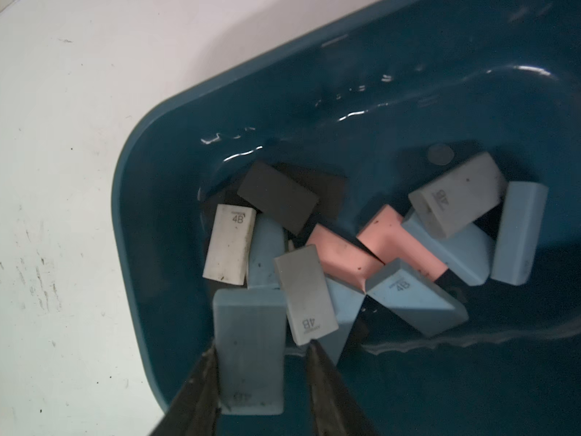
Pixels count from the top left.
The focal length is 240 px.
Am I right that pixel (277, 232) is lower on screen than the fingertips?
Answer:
no
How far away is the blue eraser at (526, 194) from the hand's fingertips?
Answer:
133 mm
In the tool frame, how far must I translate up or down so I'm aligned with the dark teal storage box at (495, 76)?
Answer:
up: 91 mm
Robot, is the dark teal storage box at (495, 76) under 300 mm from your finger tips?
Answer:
yes
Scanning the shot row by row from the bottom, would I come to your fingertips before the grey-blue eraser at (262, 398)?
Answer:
no
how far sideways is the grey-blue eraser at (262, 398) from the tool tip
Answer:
left: 1 mm
